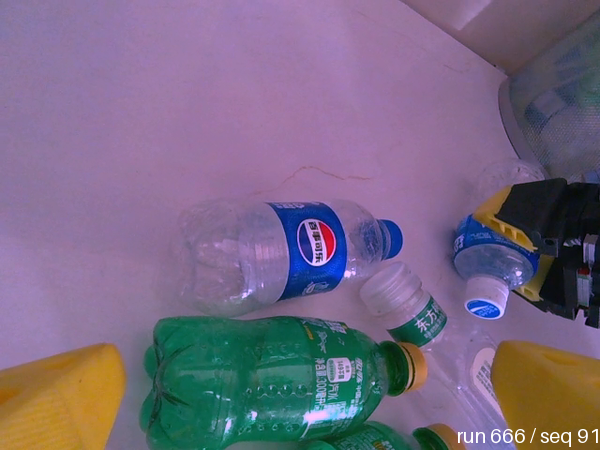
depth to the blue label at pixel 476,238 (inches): 12
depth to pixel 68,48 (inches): 9
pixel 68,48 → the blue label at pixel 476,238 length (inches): 13
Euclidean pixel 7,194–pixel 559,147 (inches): 21
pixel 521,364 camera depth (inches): 3
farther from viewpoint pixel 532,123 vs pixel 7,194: pixel 532,123
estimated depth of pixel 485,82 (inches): 20
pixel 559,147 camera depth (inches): 18
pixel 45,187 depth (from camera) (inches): 8
